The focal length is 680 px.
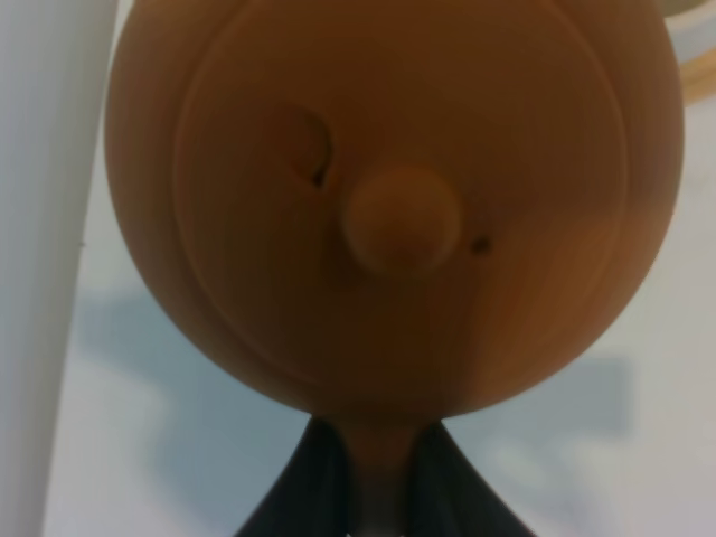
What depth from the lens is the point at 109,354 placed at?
0.791ft

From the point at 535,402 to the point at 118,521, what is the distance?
0.150 meters

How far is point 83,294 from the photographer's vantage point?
238 millimetres

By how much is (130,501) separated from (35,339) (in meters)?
0.066

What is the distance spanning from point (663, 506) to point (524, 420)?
45 millimetres

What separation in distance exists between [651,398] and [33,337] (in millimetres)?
203

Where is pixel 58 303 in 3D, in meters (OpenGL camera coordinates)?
(-0.103, -0.013, -0.238)

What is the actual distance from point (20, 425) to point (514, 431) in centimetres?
17.0

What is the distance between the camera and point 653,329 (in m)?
0.195

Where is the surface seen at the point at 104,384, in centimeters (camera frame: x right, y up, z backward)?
(-8.9, -4.2, -24.3)

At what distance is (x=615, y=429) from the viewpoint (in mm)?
202

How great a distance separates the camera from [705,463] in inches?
7.59

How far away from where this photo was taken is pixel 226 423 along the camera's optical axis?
23.2cm

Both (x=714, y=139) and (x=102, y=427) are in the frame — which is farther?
(x=102, y=427)

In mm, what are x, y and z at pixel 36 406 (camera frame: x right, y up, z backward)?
(-113, -50, -242)

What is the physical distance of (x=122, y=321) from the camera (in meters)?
0.238

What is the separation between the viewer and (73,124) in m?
0.235

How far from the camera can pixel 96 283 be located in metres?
0.238

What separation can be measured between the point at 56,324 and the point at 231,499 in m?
0.086
